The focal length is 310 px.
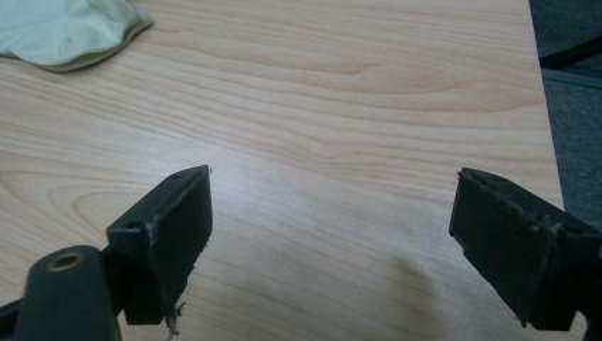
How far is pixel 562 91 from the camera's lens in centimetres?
104.6

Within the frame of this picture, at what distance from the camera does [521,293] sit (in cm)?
6.9

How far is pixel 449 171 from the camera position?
140 millimetres

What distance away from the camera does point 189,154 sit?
0.489ft

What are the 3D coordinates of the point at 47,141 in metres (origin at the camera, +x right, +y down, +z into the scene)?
(-0.129, -0.015, 0.157)

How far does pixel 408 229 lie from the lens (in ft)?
0.408

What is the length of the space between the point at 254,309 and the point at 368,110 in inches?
4.35

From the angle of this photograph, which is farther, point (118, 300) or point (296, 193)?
point (296, 193)

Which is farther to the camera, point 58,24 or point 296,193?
point 58,24

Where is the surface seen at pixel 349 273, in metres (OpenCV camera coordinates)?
(0.018, 0.039, 0.115)

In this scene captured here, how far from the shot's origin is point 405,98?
168 millimetres

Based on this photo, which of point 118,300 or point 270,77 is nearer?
point 118,300

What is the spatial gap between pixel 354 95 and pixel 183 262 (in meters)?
0.127

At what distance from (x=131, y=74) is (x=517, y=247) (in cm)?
20.6

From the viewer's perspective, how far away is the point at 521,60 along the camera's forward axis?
0.605 feet

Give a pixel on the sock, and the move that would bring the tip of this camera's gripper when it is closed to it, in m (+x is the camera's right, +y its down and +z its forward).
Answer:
(67, 31), offset (-0.164, -0.099, 0.092)

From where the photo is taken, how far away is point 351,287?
112 millimetres

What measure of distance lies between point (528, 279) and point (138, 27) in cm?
24.7
